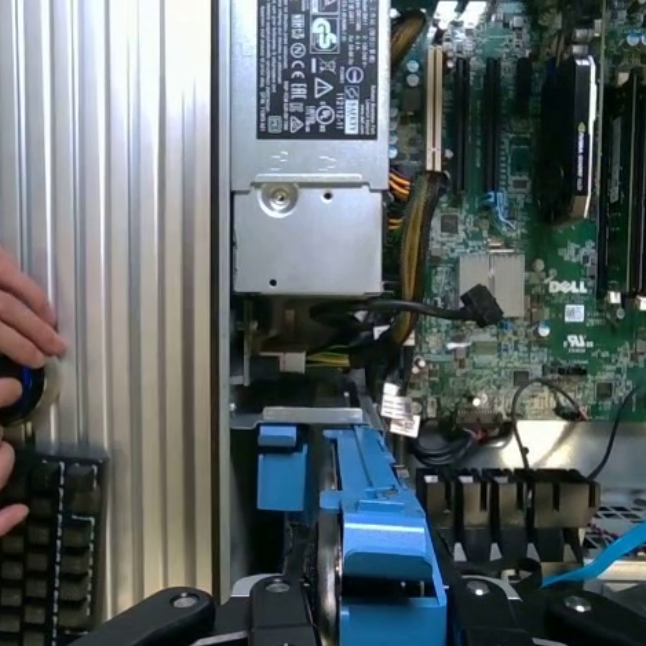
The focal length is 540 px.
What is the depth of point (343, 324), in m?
0.366
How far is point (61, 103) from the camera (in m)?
0.395
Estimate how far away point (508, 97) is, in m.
0.366
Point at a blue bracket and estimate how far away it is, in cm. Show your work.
Position in the image: (283, 464)
Edge pixels: (283, 426), (283, 511)
Apparent size = 511 - 426 = 85 px
Real size ≈ 4.0 cm
Depth = focal length * real size / apparent size = 540 * 4.0 / 85 = 25.4 cm
